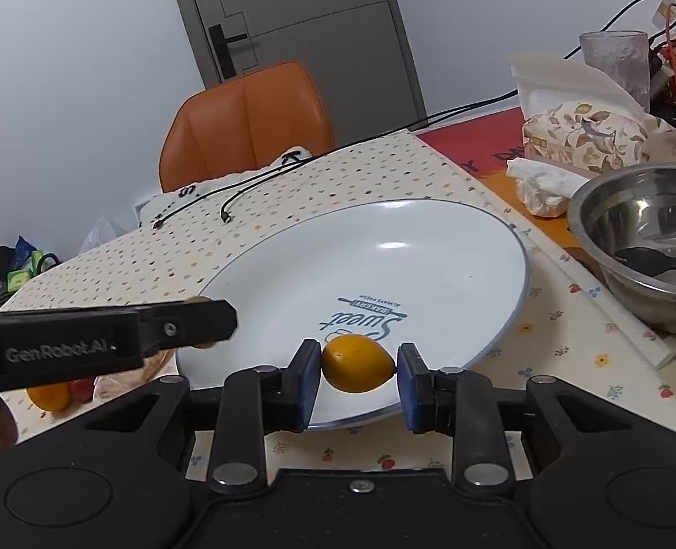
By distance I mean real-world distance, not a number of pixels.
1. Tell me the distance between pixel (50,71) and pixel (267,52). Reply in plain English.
distance from pixel (50,71) to pixel (267,52) is roughly 38.9 inches
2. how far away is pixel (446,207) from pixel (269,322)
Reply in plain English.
A string stretched from pixel (269,322) to pixel (446,207) would measure 5.6 inches.
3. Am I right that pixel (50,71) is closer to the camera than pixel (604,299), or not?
no
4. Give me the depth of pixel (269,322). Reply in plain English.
Measured from the camera, pixel (269,322) is 11.3 inches away.
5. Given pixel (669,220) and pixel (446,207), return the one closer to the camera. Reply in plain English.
In the depth comparison of pixel (669,220) and pixel (446,207), the closer one is pixel (669,220).
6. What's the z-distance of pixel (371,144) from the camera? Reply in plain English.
The distance from the camera to pixel (371,144) comes out to 23.9 inches.
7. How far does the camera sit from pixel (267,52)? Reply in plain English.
Pixel (267,52) lies at roughly 62.1 inches from the camera.
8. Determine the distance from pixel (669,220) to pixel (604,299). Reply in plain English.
The 3D distance between pixel (669,220) and pixel (604,299) comes to 2.9 inches.
